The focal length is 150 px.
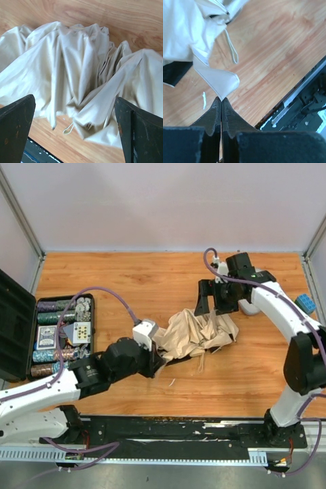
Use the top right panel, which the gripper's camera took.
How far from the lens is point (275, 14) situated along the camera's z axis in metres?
0.408

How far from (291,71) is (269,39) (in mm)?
101

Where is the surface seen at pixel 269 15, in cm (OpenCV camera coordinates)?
(6.3, -17.2, 39.6)

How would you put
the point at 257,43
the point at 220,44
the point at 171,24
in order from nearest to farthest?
1. the point at 171,24
2. the point at 220,44
3. the point at 257,43

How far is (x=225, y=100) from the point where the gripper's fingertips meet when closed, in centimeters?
1.8

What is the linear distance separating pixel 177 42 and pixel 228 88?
0.305ft

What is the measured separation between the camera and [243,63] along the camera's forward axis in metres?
0.334

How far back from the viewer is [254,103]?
1.087 ft

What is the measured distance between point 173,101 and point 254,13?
11.10 inches

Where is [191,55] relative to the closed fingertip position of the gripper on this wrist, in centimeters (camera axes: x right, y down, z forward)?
(-4.5, -5.4, 3.7)

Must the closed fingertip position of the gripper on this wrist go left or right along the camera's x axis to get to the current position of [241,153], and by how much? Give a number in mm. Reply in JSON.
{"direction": "right", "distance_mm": 23}

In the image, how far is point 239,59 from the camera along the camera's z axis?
1.084 feet

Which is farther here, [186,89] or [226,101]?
[186,89]

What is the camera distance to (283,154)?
0.105ft

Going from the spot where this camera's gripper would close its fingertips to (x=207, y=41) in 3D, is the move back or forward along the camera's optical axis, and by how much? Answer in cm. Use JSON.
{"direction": "forward", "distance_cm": 7.0}

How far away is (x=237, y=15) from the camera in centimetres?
34.7

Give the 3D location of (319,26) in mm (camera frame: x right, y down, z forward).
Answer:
(226, -168, 487)

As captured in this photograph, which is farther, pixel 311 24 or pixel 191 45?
pixel 311 24

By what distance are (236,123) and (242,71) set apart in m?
0.249

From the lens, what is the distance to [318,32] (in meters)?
0.481

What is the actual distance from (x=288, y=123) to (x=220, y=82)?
286 millimetres

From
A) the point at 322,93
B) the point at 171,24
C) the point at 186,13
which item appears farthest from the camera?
the point at 322,93

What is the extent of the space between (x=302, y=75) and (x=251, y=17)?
203 millimetres

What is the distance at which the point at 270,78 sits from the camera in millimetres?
363

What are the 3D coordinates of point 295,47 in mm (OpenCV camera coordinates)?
(135, -94, 423)

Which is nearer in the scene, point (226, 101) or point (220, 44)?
point (226, 101)

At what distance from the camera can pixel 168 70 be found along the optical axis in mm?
250
